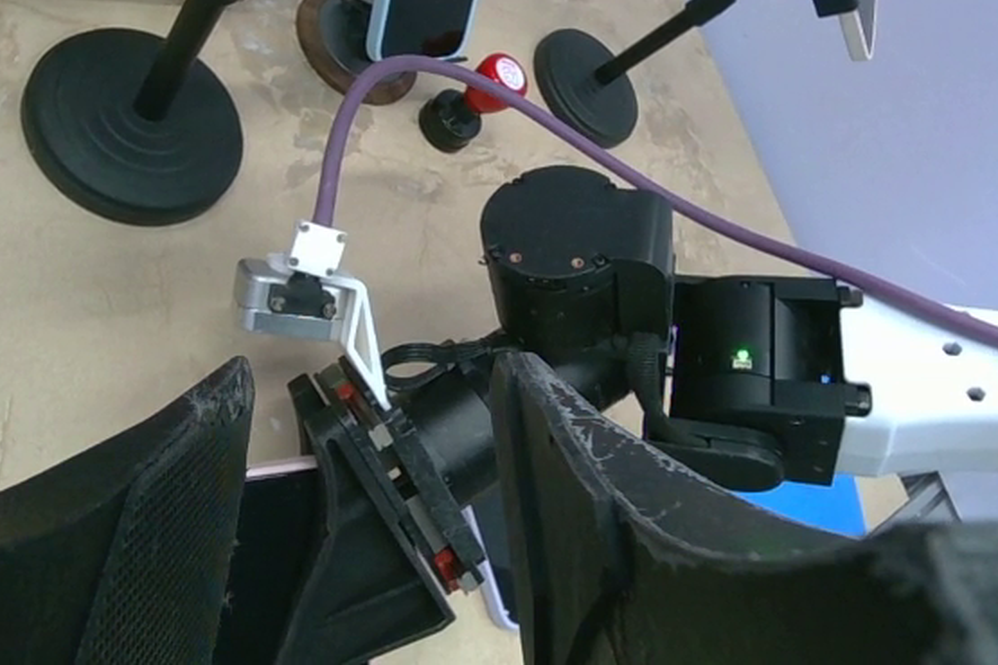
**Compared to the phone stand at (x=335, y=9), is the black stand at (x=128, y=112) more to the left or to the right in this photo?**
Left.

**Would a 27 cm advance along the gripper axis move the fingertips beyond the level of the phone stand at (x=335, y=9)?**
No.

**If the black stand at (x=128, y=112) is your reference, is the phone stand at (x=335, y=9) up or down in this image?**
Up.

